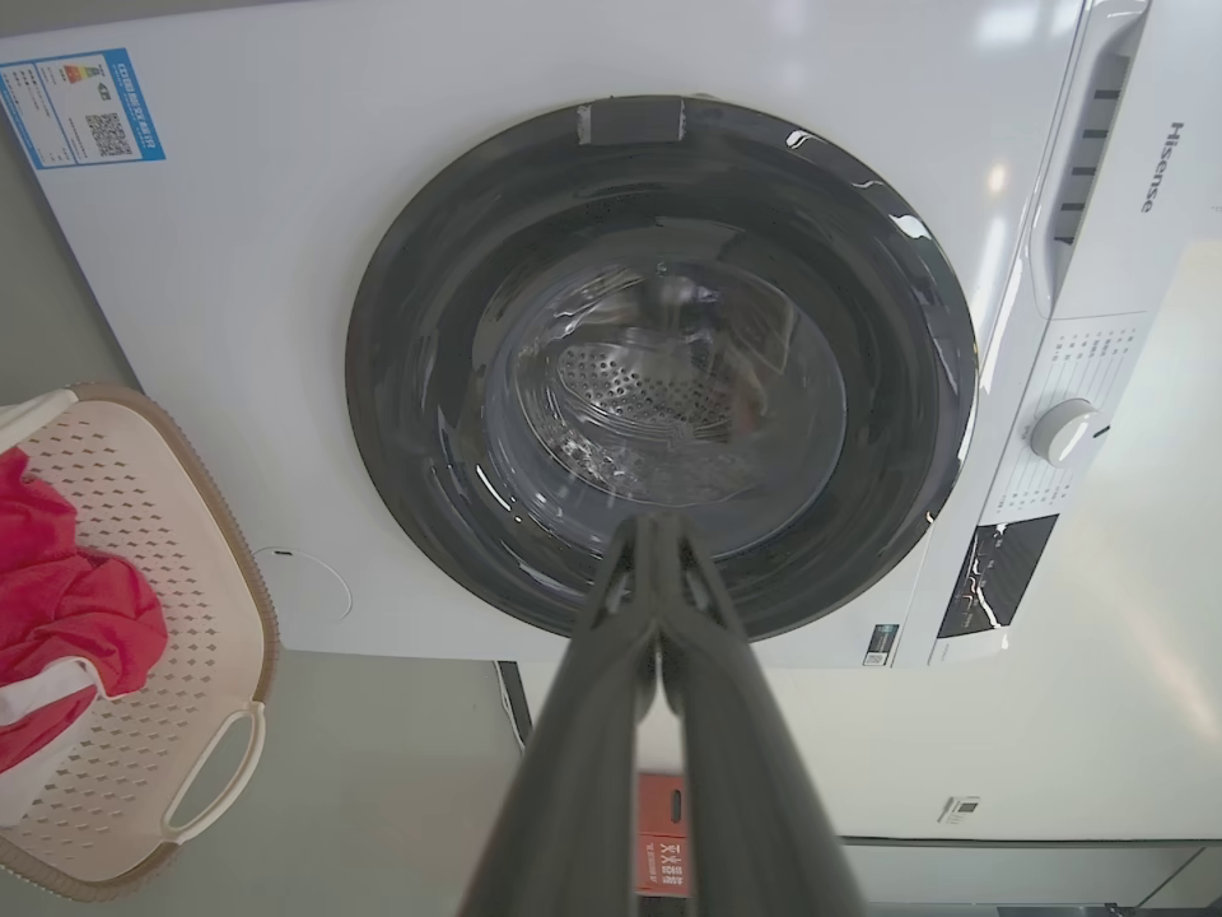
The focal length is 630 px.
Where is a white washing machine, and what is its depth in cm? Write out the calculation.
Pixel: (560, 265)
Edge pixels: (116, 333), (1144, 333)
Size in the image = 1144 − 116 = 1028 px
Real size ≈ 87.8 cm
Depth = focal length × real size / size in the image = 630 × 87.8 / 1028 = 53.8 cm
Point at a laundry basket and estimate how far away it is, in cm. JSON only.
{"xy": [102, 832], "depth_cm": 43.0}
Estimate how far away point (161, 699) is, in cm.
51.9
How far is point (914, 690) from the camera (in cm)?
139.2
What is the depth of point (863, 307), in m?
0.464
